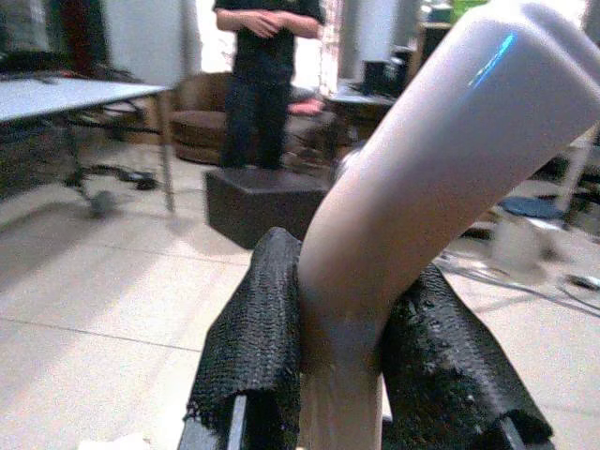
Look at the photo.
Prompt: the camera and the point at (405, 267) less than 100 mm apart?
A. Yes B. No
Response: A. Yes

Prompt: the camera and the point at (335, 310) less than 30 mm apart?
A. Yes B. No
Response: B. No

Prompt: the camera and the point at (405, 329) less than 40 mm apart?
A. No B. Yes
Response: A. No

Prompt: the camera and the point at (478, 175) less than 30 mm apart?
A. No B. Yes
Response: A. No

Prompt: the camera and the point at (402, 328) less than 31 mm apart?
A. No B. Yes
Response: A. No

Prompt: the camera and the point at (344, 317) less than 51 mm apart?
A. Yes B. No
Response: B. No

